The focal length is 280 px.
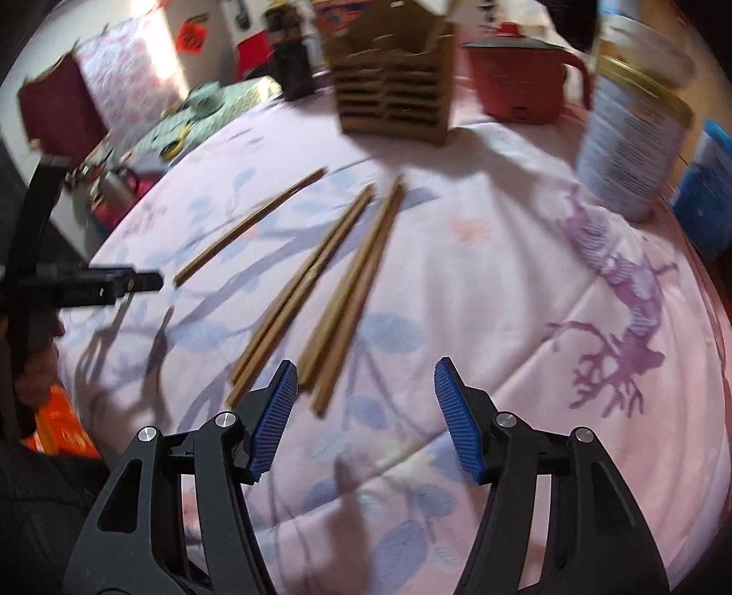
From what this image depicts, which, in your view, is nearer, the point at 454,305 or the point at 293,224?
the point at 454,305

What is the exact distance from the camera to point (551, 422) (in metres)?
0.129

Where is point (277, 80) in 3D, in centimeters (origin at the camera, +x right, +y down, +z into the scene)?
(-18.4, -43.5, 43.5)

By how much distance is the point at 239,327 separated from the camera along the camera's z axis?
187 mm

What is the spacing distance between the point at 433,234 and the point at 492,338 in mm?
96

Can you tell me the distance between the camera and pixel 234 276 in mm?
215

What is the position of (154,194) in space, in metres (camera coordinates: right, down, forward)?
(-0.321, -0.149, 0.318)

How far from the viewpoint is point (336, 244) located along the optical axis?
219 mm

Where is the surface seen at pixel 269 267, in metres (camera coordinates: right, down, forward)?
(-0.078, -0.020, 0.215)

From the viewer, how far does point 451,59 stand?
0.216 m

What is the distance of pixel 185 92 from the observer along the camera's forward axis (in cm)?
165.0

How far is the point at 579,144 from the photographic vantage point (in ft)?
0.932

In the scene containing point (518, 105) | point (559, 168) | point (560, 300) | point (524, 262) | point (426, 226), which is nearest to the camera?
point (560, 300)

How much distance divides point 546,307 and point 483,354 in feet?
0.208

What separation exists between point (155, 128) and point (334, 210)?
237.6 centimetres

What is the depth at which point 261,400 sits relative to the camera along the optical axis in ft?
0.286

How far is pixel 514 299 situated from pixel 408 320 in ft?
0.254

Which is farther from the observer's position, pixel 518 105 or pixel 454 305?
pixel 518 105

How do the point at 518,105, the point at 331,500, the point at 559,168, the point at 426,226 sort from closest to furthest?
the point at 331,500 → the point at 426,226 → the point at 559,168 → the point at 518,105

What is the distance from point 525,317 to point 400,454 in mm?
119

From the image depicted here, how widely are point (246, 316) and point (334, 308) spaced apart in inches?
2.61

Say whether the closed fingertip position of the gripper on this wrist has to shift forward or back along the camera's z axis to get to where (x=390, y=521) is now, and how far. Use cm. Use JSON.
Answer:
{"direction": "back", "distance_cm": 1.8}

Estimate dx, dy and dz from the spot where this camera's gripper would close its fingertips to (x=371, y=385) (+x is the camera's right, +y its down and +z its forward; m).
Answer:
(0.002, 0.017, 0.028)

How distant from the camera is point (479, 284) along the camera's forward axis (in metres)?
0.188

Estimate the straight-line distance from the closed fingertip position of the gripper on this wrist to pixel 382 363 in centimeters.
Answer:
3.6

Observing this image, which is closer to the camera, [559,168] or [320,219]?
[320,219]

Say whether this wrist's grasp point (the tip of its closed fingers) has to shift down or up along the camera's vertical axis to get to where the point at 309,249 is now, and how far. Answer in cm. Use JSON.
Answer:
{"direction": "up", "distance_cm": 7.2}
